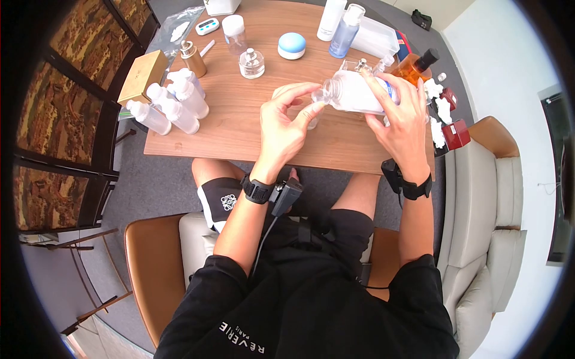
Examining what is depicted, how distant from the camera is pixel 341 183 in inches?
39.67

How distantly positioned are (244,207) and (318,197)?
27.53 inches

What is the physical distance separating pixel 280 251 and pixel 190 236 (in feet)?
1.104

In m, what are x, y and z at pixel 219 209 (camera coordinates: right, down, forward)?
(-0.207, 0.081, 0.472)

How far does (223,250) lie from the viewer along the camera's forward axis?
31.0 cm

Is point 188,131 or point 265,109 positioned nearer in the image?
point 265,109

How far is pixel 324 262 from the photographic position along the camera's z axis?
41.4 cm

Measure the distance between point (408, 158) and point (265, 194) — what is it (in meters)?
0.229

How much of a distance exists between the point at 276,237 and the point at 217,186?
8.74 inches

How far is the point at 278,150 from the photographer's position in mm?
252

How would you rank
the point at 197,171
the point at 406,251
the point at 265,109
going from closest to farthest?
1. the point at 265,109
2. the point at 406,251
3. the point at 197,171

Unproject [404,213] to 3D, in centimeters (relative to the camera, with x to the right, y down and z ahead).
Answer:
(21.4, 6.6, 31.2)

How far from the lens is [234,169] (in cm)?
53.0

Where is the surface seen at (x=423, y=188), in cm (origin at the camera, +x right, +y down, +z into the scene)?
(20.8, 1.4, 24.9)

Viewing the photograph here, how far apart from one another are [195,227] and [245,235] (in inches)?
13.61

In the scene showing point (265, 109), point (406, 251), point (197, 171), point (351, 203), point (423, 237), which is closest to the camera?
point (265, 109)

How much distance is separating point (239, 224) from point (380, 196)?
921 mm

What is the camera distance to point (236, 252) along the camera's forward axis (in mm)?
308

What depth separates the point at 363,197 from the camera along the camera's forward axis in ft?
1.979

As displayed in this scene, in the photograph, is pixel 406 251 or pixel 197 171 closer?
pixel 406 251

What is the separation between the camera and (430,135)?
1.359 ft

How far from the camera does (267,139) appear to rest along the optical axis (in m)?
0.251
